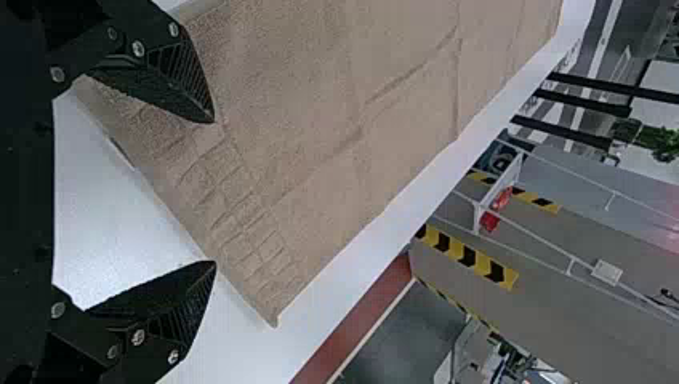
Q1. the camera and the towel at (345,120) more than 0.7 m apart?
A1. Nope.

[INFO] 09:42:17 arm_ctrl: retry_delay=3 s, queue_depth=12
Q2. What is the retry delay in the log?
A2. 3 s

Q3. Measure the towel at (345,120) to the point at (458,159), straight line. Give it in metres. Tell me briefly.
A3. Around 0.35 m, point to point.

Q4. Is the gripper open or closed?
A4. Open

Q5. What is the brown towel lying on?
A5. The brown towel is lying on a white table.

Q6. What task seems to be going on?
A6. Handling or folding a cloth

